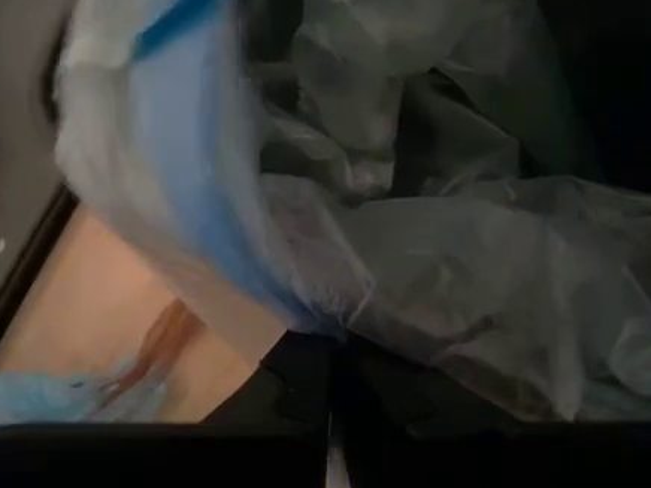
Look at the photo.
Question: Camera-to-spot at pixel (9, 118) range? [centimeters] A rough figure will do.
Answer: About 192 centimetres.

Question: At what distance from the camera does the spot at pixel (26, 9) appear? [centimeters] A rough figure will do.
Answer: About 214 centimetres.

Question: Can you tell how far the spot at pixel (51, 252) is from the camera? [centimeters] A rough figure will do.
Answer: About 48 centimetres.

